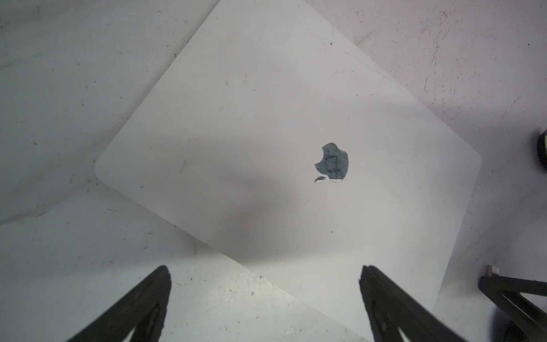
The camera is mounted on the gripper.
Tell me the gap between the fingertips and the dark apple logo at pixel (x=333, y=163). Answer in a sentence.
The gap from the gripper tips to the dark apple logo at pixel (x=333, y=163) is around 108 mm.

